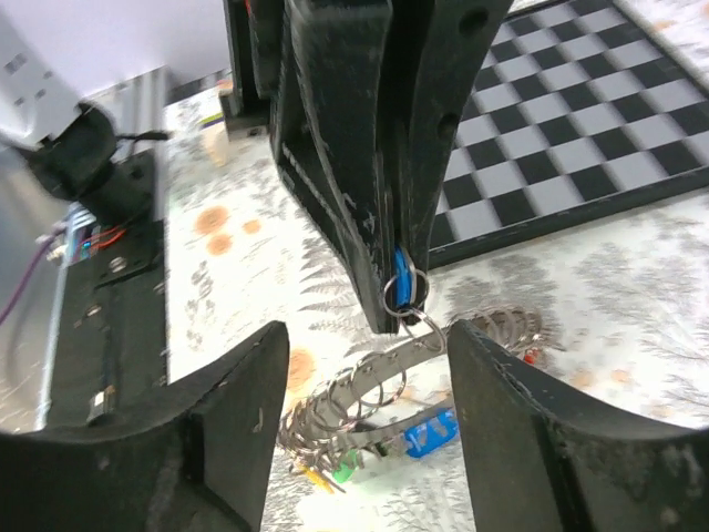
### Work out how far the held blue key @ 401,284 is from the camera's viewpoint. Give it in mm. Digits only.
168

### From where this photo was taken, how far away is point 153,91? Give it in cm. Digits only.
72.3

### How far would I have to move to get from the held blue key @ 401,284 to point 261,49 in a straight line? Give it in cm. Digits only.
8.6

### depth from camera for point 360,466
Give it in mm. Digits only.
347

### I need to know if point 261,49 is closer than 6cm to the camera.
No.

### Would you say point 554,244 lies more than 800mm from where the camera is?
No.

